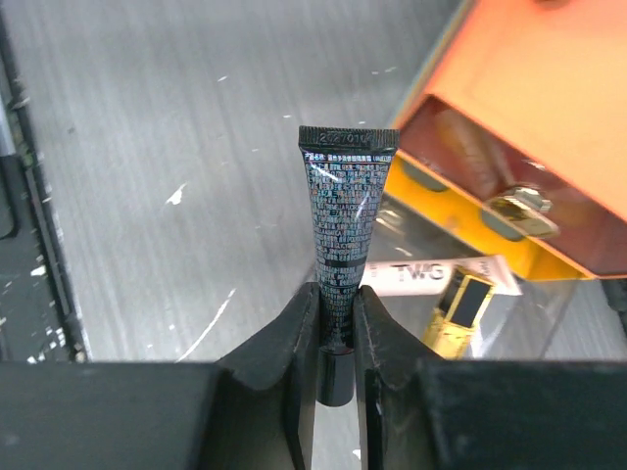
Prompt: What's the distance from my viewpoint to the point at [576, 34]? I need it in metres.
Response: Around 0.20m.

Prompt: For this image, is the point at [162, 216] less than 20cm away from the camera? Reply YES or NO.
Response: NO.

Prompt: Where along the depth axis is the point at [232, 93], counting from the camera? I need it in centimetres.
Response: Around 40cm.

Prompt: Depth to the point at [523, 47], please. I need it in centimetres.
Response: Around 20cm.

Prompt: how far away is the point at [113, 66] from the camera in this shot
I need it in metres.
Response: Around 0.40m.

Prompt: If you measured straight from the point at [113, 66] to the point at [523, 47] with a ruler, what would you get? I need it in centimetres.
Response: Around 35cm.

